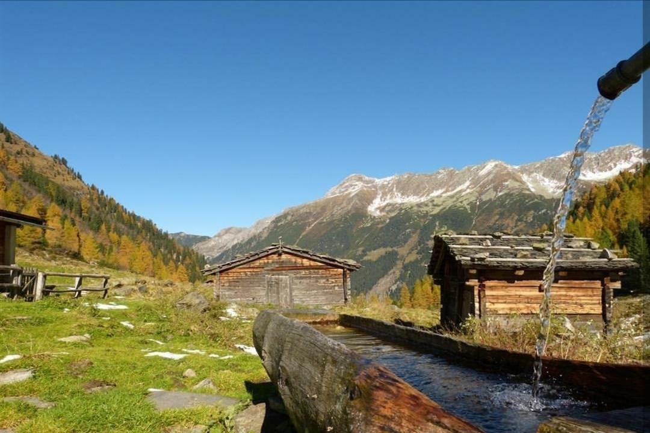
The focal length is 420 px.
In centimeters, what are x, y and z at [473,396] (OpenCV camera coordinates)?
(205, 248, 583)

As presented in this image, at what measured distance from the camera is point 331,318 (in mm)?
20125

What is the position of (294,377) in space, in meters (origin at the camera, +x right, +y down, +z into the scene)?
(-0.31, 1.66, 4.37)

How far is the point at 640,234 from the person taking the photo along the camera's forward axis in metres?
63.1

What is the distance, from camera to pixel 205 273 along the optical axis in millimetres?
31672

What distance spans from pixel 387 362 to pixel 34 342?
7.50 meters

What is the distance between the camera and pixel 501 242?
18.6 m

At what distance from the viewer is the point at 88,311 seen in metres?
13.0

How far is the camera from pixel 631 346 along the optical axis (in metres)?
9.36

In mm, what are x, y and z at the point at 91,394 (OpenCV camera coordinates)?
(-3511, 2673, 6379)

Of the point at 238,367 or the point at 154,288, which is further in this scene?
the point at 154,288

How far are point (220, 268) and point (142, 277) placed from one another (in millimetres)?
19487

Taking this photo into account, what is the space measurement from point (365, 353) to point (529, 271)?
9.88m

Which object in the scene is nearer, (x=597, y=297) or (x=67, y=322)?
(x=67, y=322)

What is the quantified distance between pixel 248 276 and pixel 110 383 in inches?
1008

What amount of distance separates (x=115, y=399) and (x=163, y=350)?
12.6 feet

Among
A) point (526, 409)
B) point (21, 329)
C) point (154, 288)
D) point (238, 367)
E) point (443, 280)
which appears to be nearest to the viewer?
point (526, 409)

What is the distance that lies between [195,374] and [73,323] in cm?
557

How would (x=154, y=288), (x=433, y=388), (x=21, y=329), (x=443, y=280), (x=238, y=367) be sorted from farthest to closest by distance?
(x=154, y=288)
(x=443, y=280)
(x=21, y=329)
(x=238, y=367)
(x=433, y=388)

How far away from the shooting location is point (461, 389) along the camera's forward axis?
625 cm

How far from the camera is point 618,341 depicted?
874cm

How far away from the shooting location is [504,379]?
640 cm

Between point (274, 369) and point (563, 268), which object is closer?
point (274, 369)
